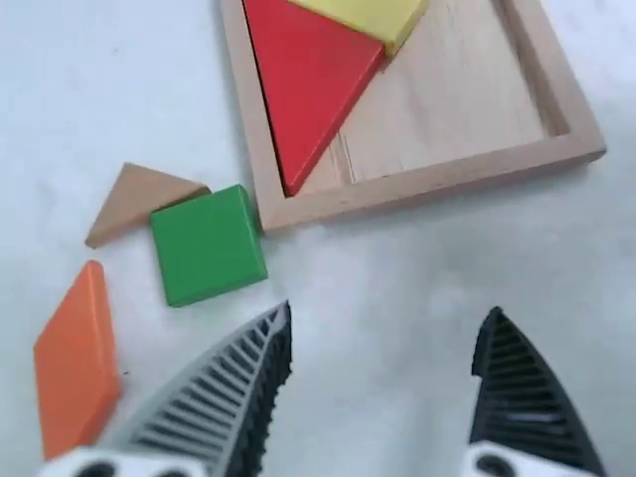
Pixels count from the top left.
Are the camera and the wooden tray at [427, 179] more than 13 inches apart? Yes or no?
no
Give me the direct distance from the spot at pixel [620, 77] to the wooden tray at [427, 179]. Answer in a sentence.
The direct distance between the spot at pixel [620, 77] and the wooden tray at [427, 179] works out to 3 inches.
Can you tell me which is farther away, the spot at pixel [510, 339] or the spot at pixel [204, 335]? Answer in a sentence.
Depth comparison of the spot at pixel [510, 339] and the spot at pixel [204, 335]: the farther is the spot at pixel [204, 335].
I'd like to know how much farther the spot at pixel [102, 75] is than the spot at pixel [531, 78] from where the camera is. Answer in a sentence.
The extra depth of the spot at pixel [102, 75] over the spot at pixel [531, 78] is 1 inch.
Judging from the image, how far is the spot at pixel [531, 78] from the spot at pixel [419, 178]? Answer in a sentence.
From the spot at pixel [531, 78] to the spot at pixel [419, 178] it is 2 inches.
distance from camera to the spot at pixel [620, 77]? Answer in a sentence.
In camera coordinates, the spot at pixel [620, 77] has a depth of 6 inches.
